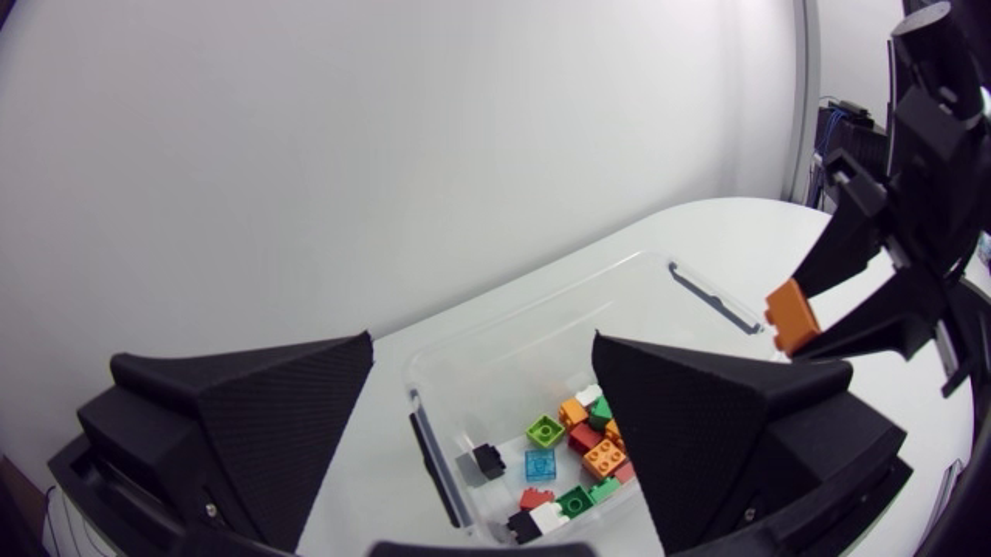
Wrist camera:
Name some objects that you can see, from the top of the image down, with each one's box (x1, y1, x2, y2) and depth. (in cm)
1. clear plastic bin: [404, 252, 776, 545], 31.5 cm
2. white toy brick: [574, 384, 602, 408], 36.6 cm
3. lime green toy brick: [588, 396, 612, 432], 32.0 cm
4. lime green toy brick: [526, 415, 565, 449], 35.1 cm
5. red toy brick: [568, 422, 604, 455], 32.0 cm
6. black toy brick: [472, 444, 506, 480], 32.2 cm
7. translucent blue toy brick: [525, 449, 556, 483], 31.7 cm
8. lime green toy brick: [588, 477, 621, 504], 27.0 cm
9. green toy brick: [556, 484, 595, 518], 25.8 cm
10. white toy brick: [530, 501, 570, 535], 22.9 cm
11. black toy brick: [506, 511, 542, 545], 23.1 cm

